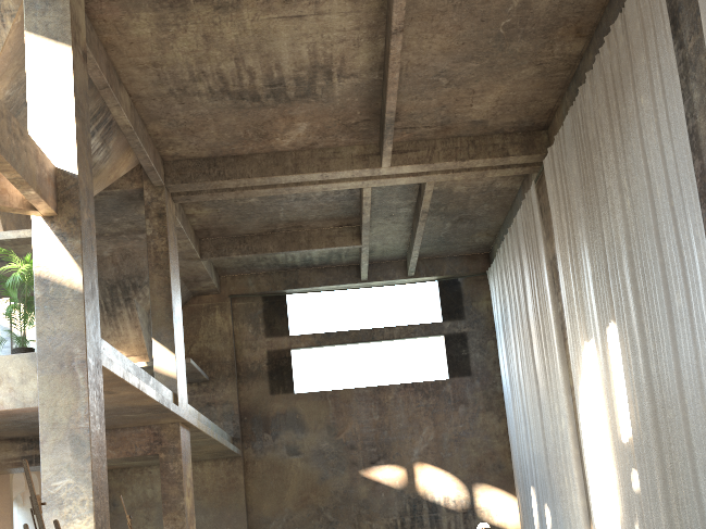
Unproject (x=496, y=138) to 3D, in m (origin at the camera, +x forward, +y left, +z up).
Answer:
(20.57, -3.06, 2.66)

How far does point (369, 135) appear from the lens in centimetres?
2007

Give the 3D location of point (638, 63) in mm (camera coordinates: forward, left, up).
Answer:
(14101, -4150, 2910)

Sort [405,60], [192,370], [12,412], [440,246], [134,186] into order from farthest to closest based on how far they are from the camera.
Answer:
[440,246] → [192,370] → [134,186] → [405,60] → [12,412]

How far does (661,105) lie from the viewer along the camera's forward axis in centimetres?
1317

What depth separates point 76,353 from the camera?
39.1 feet

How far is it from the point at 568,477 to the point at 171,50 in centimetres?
1181

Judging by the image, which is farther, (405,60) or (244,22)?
(405,60)

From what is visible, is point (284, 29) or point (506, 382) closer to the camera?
point (284, 29)

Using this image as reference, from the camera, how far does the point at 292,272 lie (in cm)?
2927

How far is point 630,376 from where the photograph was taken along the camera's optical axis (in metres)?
15.3

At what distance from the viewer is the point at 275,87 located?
696 inches

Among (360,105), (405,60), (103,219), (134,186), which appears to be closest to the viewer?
(405,60)

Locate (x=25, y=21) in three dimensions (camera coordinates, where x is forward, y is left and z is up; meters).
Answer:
(13.15, 4.30, 3.18)

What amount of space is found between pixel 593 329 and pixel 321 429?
12721 millimetres

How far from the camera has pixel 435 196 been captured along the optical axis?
24024 millimetres

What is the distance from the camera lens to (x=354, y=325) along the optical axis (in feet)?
191

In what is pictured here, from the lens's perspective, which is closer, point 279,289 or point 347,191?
point 347,191

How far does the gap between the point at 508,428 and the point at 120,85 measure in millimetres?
15541

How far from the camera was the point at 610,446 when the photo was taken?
1677 cm

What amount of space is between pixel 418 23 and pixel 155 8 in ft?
13.7

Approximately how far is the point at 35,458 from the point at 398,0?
11.2 metres

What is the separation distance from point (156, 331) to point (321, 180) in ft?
15.9
